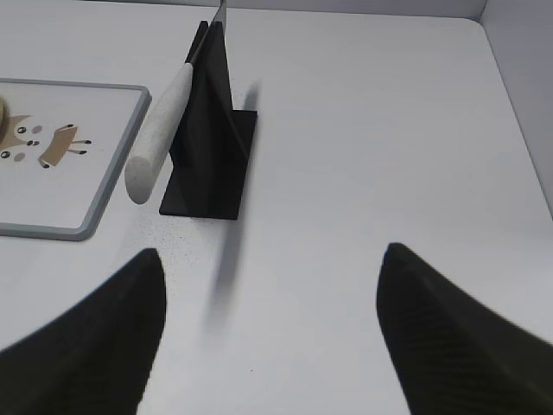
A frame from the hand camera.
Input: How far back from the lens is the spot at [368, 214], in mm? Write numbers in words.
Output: Four hundred seven millimetres.
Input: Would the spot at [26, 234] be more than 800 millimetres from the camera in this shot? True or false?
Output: False.
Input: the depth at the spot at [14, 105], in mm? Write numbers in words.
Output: Five hundred six millimetres.
